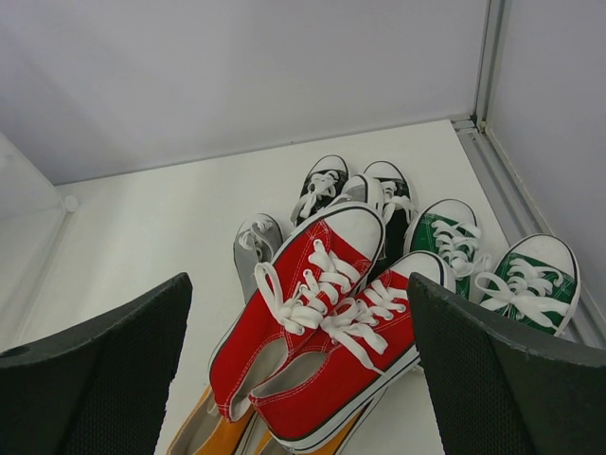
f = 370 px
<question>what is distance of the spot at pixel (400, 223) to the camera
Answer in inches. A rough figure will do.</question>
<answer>Somewhere near 20 inches.</answer>
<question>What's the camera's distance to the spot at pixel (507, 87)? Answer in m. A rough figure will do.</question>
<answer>Close to 0.65 metres.</answer>
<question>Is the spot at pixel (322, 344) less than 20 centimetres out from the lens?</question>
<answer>no</answer>
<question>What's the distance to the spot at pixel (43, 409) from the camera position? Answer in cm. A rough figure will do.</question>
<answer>I'd say 6 centimetres.</answer>
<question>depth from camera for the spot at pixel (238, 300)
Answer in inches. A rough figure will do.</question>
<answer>22 inches, roughly.</answer>
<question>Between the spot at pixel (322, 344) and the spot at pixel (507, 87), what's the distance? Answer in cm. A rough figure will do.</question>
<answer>Around 58 centimetres, point to point.</answer>
